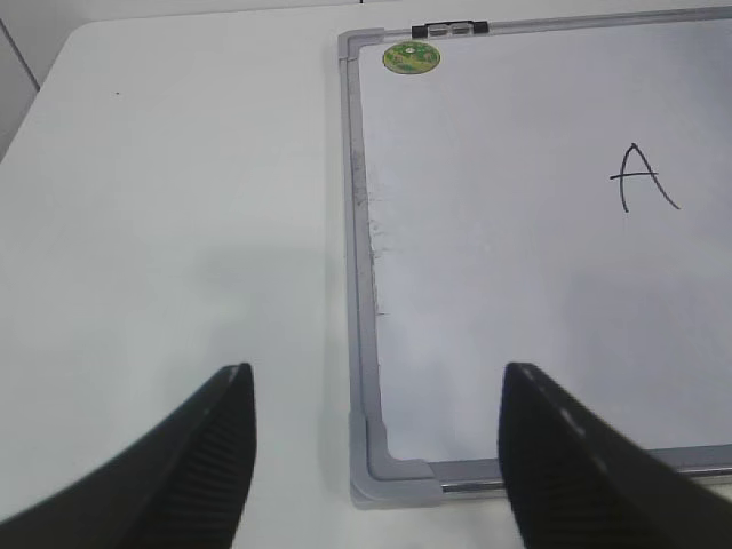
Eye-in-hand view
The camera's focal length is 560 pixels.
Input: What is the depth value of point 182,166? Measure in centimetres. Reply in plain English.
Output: Point 182,166 is at a depth of 46.3 centimetres.
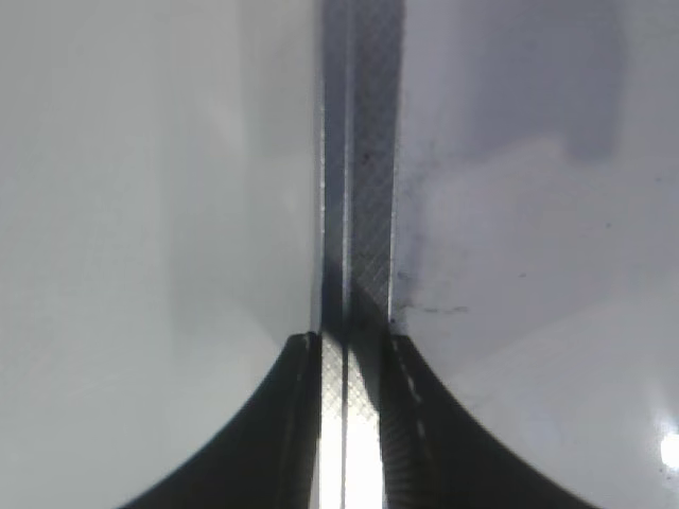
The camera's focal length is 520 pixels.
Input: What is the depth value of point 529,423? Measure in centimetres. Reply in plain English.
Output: Point 529,423 is at a depth of 12.3 centimetres.
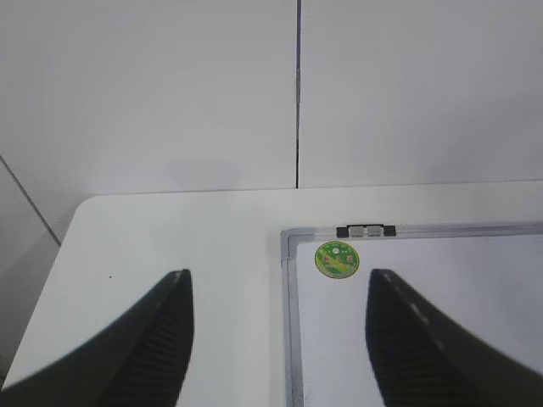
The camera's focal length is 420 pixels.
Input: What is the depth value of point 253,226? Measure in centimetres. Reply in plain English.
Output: Point 253,226 is at a depth of 56.0 centimetres.
